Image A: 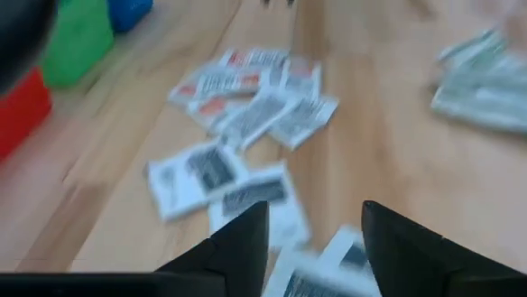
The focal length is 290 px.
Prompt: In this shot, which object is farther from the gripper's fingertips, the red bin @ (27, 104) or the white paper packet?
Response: red bin

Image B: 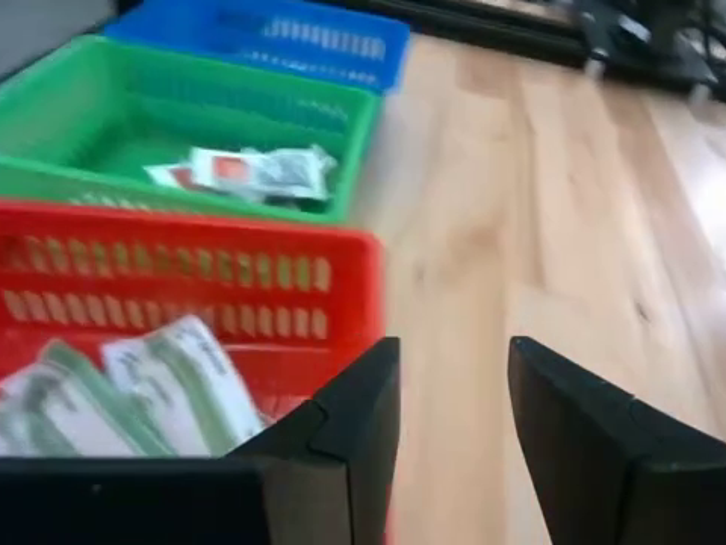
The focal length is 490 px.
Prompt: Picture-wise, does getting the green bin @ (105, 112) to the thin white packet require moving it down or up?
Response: down

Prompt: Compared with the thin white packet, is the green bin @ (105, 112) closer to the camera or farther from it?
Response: farther

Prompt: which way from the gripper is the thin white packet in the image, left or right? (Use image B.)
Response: left

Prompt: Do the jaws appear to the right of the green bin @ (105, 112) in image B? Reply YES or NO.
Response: YES.

